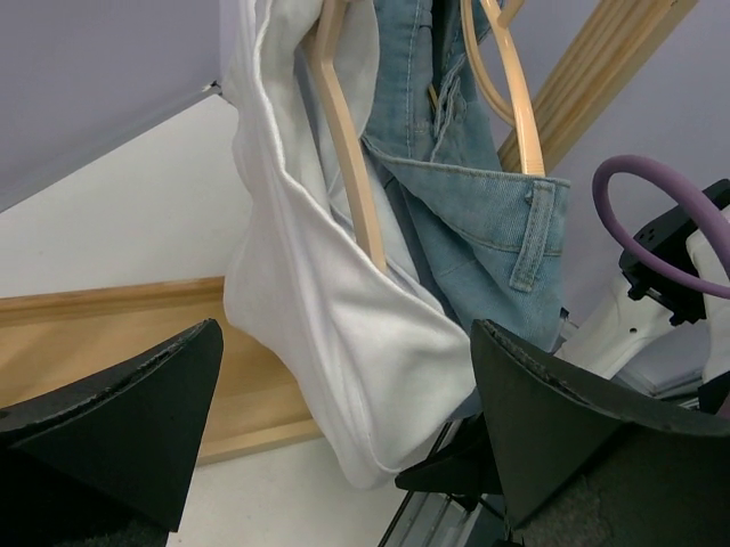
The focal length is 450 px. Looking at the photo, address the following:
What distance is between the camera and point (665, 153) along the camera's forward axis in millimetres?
560

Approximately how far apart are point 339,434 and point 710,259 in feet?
1.061

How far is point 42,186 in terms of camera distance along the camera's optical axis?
2.264 feet

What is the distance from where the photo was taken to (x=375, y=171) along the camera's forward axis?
0.300 m

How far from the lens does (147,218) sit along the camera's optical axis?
0.705 metres

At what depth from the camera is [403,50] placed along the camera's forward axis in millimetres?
313

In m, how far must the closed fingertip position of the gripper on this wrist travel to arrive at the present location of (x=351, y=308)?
0.050

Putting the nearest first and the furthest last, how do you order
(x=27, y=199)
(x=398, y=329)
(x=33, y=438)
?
(x=33, y=438), (x=398, y=329), (x=27, y=199)

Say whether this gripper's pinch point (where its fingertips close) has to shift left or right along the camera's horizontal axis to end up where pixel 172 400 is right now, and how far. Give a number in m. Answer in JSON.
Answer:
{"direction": "left", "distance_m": 0.042}

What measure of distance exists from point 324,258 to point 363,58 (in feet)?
0.430

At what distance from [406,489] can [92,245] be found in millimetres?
576

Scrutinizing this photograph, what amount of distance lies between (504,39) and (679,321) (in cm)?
33.3

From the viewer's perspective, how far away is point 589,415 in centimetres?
7.3

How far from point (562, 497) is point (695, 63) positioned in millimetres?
597

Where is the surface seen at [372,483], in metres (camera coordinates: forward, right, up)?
(0.215, 0.005, -0.099)

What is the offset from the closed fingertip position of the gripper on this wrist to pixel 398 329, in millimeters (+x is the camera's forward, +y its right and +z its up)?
(43, 20, -5)

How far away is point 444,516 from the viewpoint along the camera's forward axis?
586 mm

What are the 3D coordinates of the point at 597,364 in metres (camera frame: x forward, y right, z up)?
(0.470, 0.247, -0.090)

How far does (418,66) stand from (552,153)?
12.1 cm

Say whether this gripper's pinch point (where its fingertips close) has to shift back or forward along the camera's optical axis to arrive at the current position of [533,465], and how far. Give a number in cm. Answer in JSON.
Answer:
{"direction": "back", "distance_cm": 5.2}

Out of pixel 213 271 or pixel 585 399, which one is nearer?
pixel 585 399

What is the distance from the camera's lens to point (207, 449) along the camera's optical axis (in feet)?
1.689

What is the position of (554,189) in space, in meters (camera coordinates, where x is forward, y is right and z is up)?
(0.232, 0.100, 0.046)

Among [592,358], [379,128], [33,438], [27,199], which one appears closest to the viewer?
[33,438]

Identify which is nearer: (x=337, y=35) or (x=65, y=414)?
(x=65, y=414)

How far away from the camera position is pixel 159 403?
4.08 inches
